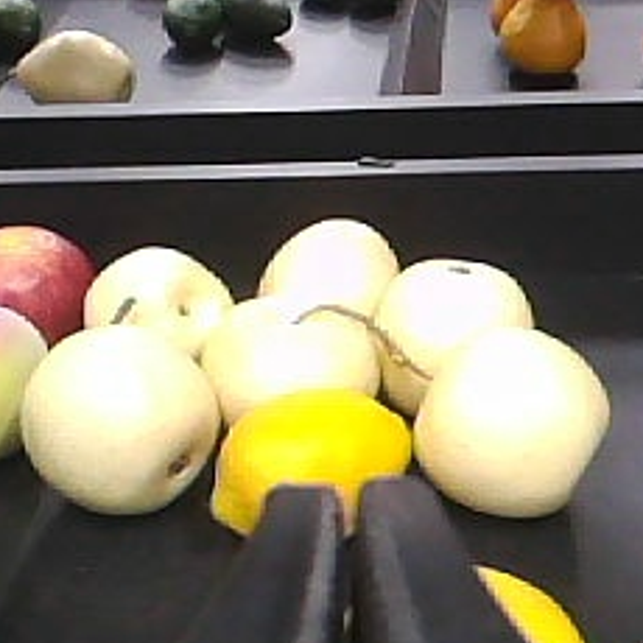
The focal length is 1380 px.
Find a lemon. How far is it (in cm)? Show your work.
Position in the image: (339, 437)
Endpoints: (219, 461), (409, 461)
Span in pixels = 409 - 219 = 190 px
Physical span ≈ 8.1 cm
Depth = focal length · physical span / span in pixels = 1380 · 8.1 / 190 = 58.8 cm
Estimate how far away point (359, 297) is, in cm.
69.8
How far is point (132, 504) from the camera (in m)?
0.605
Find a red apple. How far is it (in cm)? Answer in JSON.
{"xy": [29, 269], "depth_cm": 72.6}
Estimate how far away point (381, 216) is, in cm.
82.5
